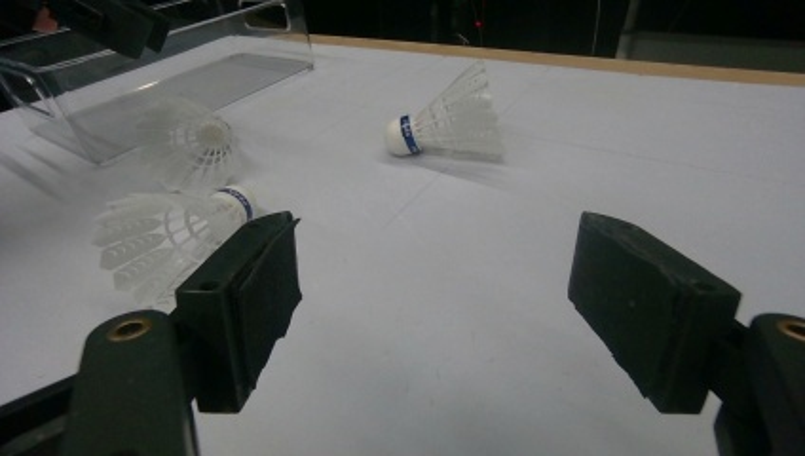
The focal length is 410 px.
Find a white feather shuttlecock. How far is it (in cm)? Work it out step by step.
Pixel: (188, 151)
Opposite edges: (160, 183), (212, 113)
Size in the image = sqrt((212 - 160)^2 + (183 - 113)^2) = 87 px
Real size ≈ 6.0 cm
Distance = focal length * real size / size in the image = 410 * 6.0 / 87 = 28.3 cm
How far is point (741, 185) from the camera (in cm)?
22.6
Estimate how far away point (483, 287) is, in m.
0.187
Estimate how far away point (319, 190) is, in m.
0.266
